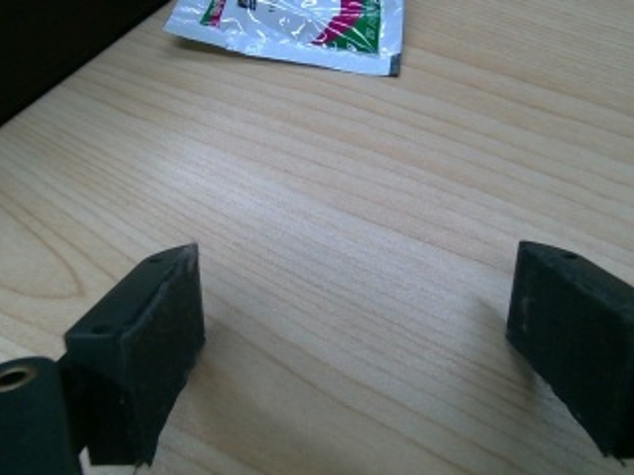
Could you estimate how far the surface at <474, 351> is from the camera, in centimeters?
10.2cm

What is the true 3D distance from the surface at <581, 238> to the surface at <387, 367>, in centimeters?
6.6cm

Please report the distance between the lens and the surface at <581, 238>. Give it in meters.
0.117m

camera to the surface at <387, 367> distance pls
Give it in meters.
0.100m

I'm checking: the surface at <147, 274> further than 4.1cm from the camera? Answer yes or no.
yes

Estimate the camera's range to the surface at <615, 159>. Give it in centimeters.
13.0cm

